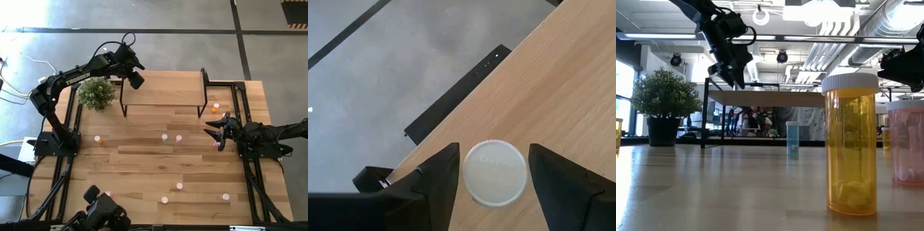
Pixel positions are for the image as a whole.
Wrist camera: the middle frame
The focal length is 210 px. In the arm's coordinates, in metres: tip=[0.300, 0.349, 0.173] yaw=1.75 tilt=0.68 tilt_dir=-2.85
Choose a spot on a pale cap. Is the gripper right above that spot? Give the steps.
Pale cap: at (495, 173)
Going straight down, the gripper lands at: (498, 153)
Offset right in the image ≈ -0.001 m
Offset up in the image ≈ -0.012 m
Image right, in the arm's axes = (cos(yaw), sin(yaw)) = (cos(1.75), sin(1.75)) = (-0.178, 0.984)
Image up, in the arm's axes = (-sin(yaw), cos(yaw)) = (-0.984, -0.178)
Move = offset right · image right + offset up · image up = -0.001 · (-0.178, 0.984) + (-0.012) · (-0.984, -0.178) = (0.012, 0.001) m
Goal = tip + move = (0.300, 0.349) + (0.012, 0.001) = (0.312, 0.350) m
Distance to move = √(0.012² + 0.001²) = 0.012 m
Lined up (within 0.02 m)? 0.012 < 0.02, so yes
